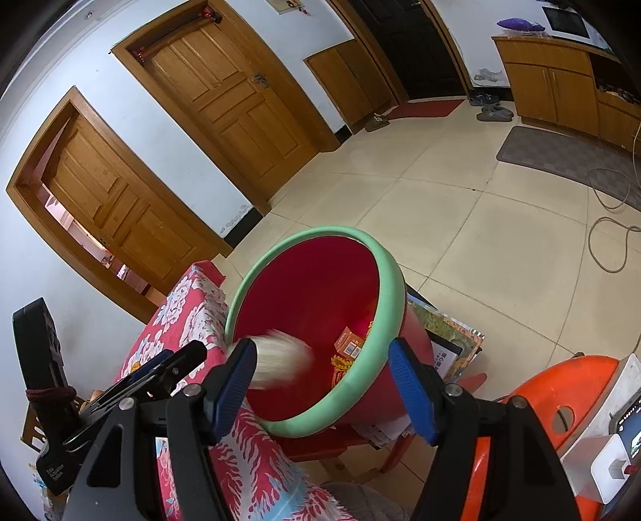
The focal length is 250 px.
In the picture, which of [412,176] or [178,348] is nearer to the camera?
[178,348]

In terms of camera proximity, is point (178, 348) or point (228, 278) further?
point (228, 278)

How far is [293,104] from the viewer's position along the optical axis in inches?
69.91

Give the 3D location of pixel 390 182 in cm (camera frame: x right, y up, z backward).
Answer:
(38.3, 53.0, -125.1)

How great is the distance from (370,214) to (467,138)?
32.71 inches

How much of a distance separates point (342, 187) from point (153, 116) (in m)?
1.467

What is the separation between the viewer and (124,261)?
174.2 centimetres

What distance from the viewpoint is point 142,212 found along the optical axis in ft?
5.161

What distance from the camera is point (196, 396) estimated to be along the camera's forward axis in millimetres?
71

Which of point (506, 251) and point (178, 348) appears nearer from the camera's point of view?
point (178, 348)

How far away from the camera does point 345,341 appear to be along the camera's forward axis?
420 millimetres

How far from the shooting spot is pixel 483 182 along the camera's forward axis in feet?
2.855

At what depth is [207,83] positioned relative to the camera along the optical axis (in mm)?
1373

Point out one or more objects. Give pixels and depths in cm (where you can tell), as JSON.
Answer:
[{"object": "white crumpled wad", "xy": [281, 361]}, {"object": "orange stool", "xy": [561, 389]}, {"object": "red floral cloth", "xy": [188, 309], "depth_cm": 36.8}]

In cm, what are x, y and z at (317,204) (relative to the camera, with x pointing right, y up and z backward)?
(-2.8, 48.4, -155.4)

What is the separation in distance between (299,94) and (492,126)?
1.506 metres

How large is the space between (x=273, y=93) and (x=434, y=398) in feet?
7.932

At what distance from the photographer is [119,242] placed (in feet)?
5.335
